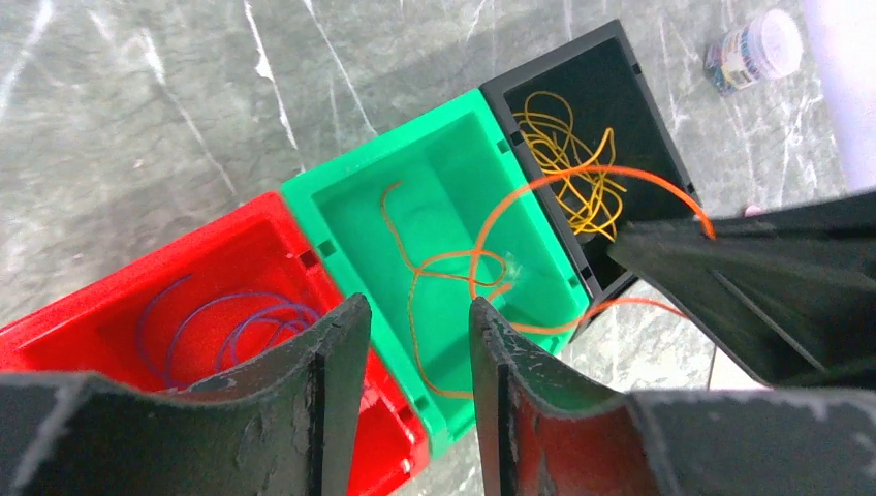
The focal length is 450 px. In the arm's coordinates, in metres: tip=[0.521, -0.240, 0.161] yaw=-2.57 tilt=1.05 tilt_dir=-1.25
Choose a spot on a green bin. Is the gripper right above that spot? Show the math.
Green bin: pixel (434, 165)
Where the gripper would land: (336, 301)
Error right in the picture ~ 0.061 m
Error up in the picture ~ 0.094 m
Picture right, in the arm's axes = (cos(yaw), sin(yaw)) = (cos(-2.57), sin(-2.57)) = (-0.841, -0.541)
Picture up, in the arm's axes = (-sin(yaw), cos(yaw)) = (0.541, -0.841)
Move = error right * picture right + error up * picture up = 0.061 * (-0.841, -0.541) + 0.094 * (0.541, -0.841) = (0.000, -0.112) m
Target = tip + move = (0.521, -0.240) + (0.000, -0.112) = (0.521, -0.352) m
Length of the move = sqrt(0.000**2 + (-0.112)**2) = 0.112 m
Lined up (within 0.02 m)? 0.112 >= 0.02, so no
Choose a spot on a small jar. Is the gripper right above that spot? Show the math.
Small jar: pixel (759, 47)
Where the gripper would land: (336, 301)
Error right in the picture ~ 0.352 m
Error up in the picture ~ 0.228 m
Picture right, in the arm's axes = (cos(yaw), sin(yaw)) = (cos(-2.57), sin(-2.57)) = (-0.841, -0.541)
Picture up, in the arm's axes = (-sin(yaw), cos(yaw)) = (0.541, -0.841)
Move = error right * picture right + error up * picture up = 0.352 * (-0.841, -0.541) + 0.228 * (0.541, -0.841) = (-0.173, -0.382) m
Target = tip + move = (0.521, -0.240) + (-0.173, -0.382) = (0.348, -0.622) m
Length of the move = sqrt((-0.173)**2 + (-0.382)**2) = 0.419 m
Lined up (within 0.02 m)? 0.419 >= 0.02, so no
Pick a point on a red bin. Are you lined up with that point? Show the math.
Red bin: pixel (62, 326)
Where the gripper would land: (336, 301)
Error right in the picture ~ -0.117 m
Error up in the picture ~ -0.010 m
Picture right, in the arm's axes = (cos(yaw), sin(yaw)) = (cos(-2.57), sin(-2.57)) = (-0.841, -0.541)
Picture up, in the arm's axes = (-sin(yaw), cos(yaw)) = (0.541, -0.841)
Move = error right * picture right + error up * picture up = -0.117 * (-0.841, -0.541) + (-0.010) * (0.541, -0.841) = (0.093, 0.072) m
Target = tip + move = (0.521, -0.240) + (0.093, 0.072) = (0.614, -0.168) m
Length of the move = sqrt(0.093**2 + 0.072**2) = 0.118 m
Lined up (within 0.02 m)? 0.118 >= 0.02, so no
